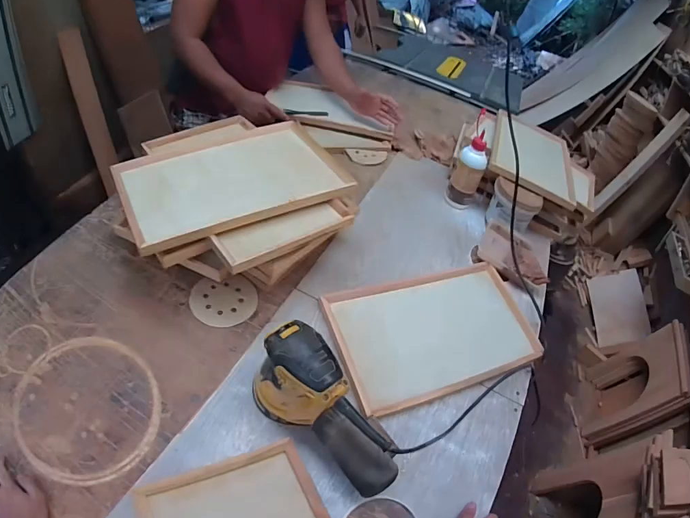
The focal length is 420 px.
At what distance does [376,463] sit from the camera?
516mm

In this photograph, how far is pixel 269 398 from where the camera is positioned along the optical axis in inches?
22.65

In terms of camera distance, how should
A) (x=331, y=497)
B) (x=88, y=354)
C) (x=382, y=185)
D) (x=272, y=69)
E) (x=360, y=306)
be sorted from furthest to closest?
(x=272, y=69)
(x=382, y=185)
(x=360, y=306)
(x=88, y=354)
(x=331, y=497)

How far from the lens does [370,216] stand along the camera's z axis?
949mm

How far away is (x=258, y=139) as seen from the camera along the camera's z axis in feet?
2.63

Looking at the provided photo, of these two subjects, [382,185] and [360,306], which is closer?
[360,306]

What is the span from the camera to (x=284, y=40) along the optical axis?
1170 mm

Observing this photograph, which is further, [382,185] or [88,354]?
[382,185]

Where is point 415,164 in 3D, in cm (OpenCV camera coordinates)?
(19.9, -25.5, 112.6)

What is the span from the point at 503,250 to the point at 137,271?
77.5cm

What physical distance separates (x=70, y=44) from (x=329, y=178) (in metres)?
1.42

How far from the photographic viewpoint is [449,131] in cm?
129.3

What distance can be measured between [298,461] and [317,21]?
1160 mm

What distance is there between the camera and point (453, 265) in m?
0.89

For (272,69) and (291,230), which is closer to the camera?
(291,230)

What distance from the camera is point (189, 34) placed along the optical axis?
0.97 metres

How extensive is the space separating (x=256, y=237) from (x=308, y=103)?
2.130 feet

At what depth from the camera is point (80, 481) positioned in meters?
0.46

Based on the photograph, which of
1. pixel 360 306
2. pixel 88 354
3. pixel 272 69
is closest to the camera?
pixel 88 354

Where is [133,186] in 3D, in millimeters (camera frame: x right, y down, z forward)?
(-358, -128, 651)

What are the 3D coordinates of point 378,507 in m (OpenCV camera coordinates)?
(0.066, 0.357, 0.539)

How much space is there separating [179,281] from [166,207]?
0.17 meters

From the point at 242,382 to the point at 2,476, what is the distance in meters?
0.41
